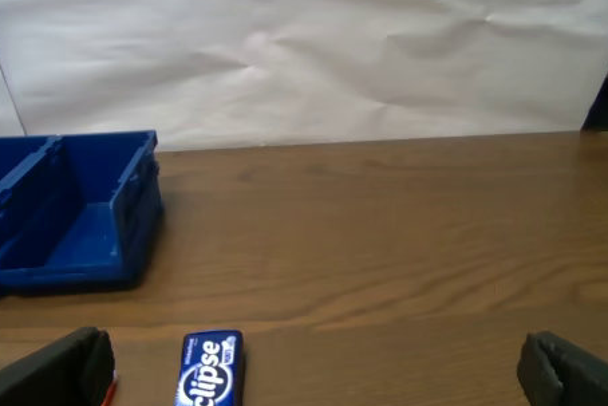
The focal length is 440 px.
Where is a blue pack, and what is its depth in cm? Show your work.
Pixel: (205, 381)
Endpoints: (179, 380), (243, 383)
Size in pixels = sqrt((243 - 179)^2 + (383 - 380)^2) = 64 px
True size ≈ 3.8 cm
Distance = focal length * true size / size in pixels = 440 * 3.8 / 64 = 26.1 cm
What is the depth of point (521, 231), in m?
0.444
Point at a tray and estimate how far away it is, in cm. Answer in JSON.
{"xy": [70, 213], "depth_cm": 44.5}
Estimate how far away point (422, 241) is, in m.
0.427
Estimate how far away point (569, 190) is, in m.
0.519
